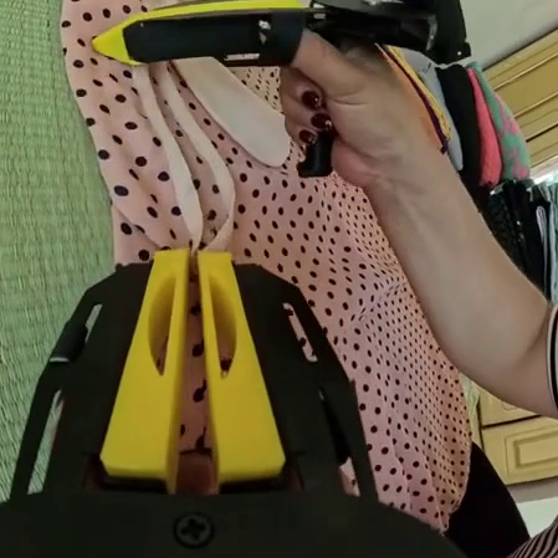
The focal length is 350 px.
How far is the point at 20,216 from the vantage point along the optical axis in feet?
0.425

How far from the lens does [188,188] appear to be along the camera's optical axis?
20.5 cm

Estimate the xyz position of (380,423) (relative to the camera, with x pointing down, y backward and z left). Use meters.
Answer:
(0.134, -0.316, -0.101)

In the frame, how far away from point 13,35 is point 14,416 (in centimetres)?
22.2

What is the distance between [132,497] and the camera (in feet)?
0.160

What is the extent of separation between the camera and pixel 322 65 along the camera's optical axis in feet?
0.535

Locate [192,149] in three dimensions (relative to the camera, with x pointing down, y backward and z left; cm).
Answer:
(-9.0, -22.8, 5.8)

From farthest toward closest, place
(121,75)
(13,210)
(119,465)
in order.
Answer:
(121,75) > (13,210) > (119,465)

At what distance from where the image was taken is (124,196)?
0.571ft

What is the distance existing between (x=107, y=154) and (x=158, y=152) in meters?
0.035

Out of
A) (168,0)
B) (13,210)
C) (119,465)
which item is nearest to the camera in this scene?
(119,465)

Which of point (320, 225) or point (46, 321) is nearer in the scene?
point (46, 321)

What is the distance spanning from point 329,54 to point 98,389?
18.2 centimetres

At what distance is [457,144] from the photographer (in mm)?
1049

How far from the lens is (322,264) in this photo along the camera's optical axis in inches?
12.58

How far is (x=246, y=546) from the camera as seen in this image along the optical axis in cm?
4.6

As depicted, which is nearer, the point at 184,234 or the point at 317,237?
the point at 184,234

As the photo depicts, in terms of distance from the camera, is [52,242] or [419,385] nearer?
[52,242]

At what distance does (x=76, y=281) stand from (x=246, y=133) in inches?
8.31

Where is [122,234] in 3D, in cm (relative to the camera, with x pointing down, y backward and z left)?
(-2.4, -17.0, 8.2)

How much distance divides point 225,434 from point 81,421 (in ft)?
0.101

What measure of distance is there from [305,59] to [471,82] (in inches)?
45.55

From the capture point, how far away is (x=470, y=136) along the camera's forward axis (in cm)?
102.6
